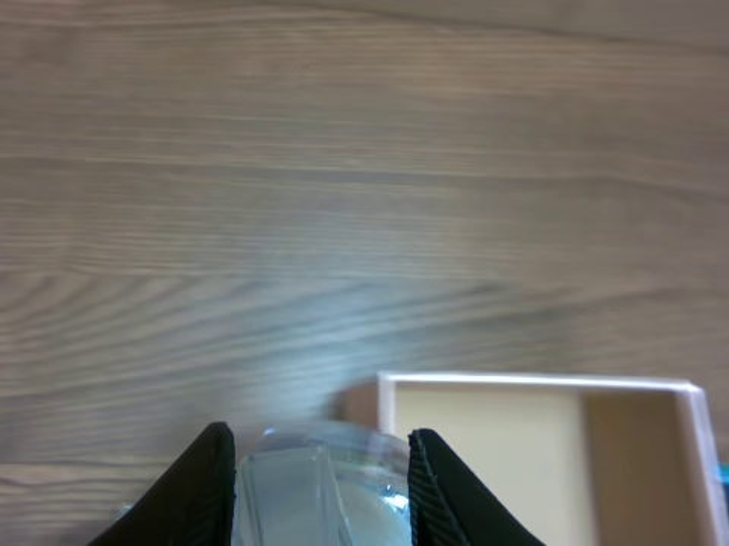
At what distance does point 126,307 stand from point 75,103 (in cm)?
16.6

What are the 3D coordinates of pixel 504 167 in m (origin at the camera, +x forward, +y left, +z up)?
(0.432, -0.119, 0.091)

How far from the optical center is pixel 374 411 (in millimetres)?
347

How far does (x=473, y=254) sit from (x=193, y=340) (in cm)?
22.4

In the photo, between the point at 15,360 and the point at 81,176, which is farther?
the point at 81,176

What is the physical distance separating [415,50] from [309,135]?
0.444ft

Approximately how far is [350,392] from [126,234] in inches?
7.68

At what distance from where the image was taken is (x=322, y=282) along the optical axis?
366mm

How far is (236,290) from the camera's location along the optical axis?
34.9cm

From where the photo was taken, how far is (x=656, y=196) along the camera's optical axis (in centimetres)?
46.0

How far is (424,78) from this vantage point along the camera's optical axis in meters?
0.439

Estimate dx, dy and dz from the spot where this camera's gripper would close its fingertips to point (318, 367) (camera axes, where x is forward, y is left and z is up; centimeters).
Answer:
(25.3, 2.6, -3.3)

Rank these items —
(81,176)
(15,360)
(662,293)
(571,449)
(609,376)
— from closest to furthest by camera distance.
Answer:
(15,360) → (81,176) → (571,449) → (609,376) → (662,293)

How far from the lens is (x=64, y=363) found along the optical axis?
309 mm

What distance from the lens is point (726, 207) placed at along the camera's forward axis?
1.558ft

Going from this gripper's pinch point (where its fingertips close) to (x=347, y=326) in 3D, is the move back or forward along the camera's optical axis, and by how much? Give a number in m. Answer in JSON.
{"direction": "forward", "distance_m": 0.266}

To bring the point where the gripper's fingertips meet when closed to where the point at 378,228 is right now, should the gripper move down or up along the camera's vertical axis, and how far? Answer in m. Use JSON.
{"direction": "up", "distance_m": 0.069}

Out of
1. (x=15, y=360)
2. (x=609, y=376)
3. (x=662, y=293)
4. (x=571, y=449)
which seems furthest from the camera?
(x=662, y=293)

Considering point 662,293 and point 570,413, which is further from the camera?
point 662,293

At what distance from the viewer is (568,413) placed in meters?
0.381

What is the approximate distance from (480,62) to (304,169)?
0.660 ft

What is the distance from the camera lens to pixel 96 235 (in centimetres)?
33.7

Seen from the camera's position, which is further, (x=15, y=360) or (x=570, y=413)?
(x=570, y=413)

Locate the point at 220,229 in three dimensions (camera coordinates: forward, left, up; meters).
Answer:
(0.359, 0.107, 0.032)

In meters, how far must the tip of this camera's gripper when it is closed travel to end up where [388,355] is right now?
0.270

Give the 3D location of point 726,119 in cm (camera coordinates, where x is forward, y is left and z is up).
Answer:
(50.6, -35.5, 15.2)

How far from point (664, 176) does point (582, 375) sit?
0.695ft
